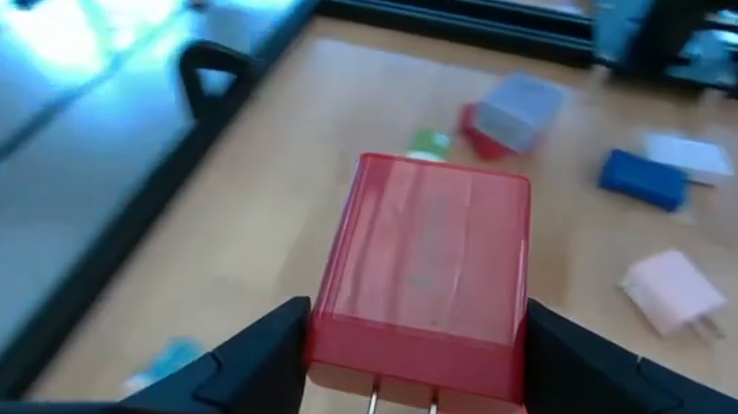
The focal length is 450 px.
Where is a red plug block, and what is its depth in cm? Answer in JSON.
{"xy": [414, 339], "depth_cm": 9.3}
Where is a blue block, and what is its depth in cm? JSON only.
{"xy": [634, 177], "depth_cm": 34.7}
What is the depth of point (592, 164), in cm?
37.7
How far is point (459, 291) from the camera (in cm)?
9.8
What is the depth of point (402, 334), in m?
0.094
